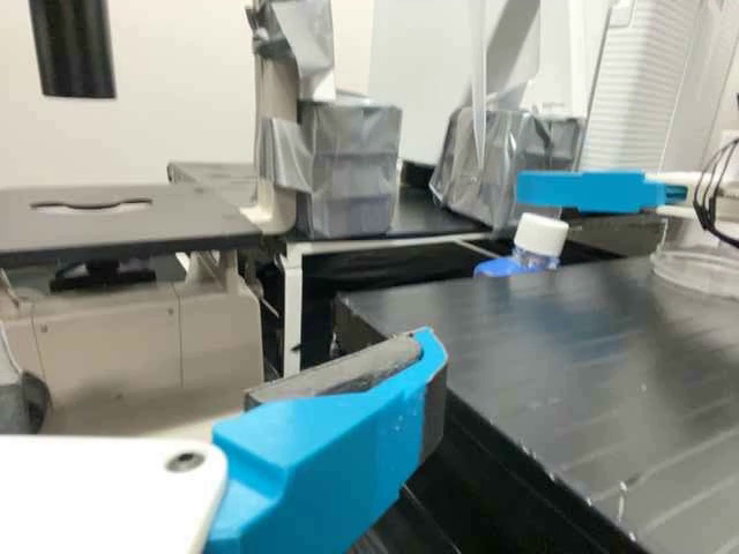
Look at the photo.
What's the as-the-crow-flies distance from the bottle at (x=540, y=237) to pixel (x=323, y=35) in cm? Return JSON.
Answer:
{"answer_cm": 23.4}
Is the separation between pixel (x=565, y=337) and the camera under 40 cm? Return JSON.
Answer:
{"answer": true}
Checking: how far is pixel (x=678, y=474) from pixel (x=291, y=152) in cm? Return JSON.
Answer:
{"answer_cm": 32.4}
